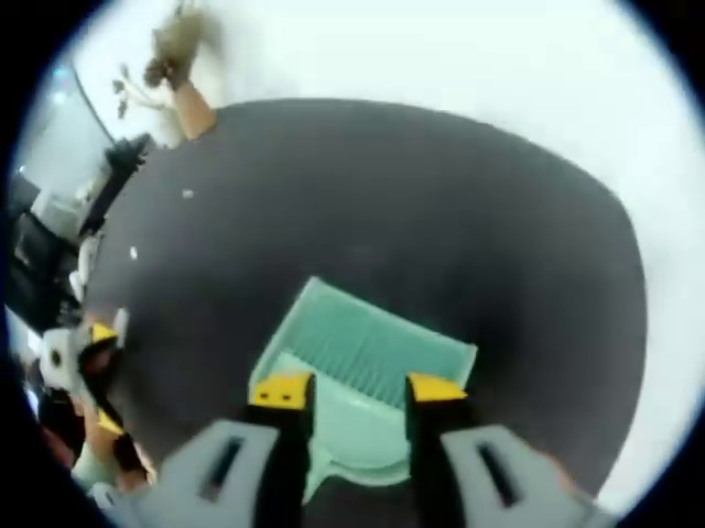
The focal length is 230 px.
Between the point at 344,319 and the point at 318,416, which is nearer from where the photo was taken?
the point at 318,416

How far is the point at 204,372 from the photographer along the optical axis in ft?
0.519

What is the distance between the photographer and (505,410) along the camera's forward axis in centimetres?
12.3

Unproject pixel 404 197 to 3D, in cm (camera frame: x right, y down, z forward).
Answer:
(4.1, -6.6, 21.3)

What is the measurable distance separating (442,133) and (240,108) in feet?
1.489

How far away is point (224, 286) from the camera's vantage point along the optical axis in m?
0.193

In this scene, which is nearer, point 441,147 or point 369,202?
point 369,202

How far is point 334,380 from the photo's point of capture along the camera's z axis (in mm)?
140

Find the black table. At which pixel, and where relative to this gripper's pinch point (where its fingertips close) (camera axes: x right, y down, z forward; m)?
(441, 199), offset (0.065, -0.119, 0.080)

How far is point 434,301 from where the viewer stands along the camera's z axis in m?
0.167

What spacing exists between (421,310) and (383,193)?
4.68 inches

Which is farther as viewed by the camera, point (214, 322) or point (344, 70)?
point (344, 70)

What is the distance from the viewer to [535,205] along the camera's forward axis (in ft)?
0.642

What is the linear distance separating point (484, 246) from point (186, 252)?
0.318 m

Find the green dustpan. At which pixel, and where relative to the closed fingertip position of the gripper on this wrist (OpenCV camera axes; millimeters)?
[358, 378], offset (-13, 21, 15)

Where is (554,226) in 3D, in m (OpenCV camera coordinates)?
(0.207, -0.043, 0.183)

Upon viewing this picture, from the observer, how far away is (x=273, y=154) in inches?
10.72

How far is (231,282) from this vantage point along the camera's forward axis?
0.637 ft

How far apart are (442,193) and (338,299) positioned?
0.143 m
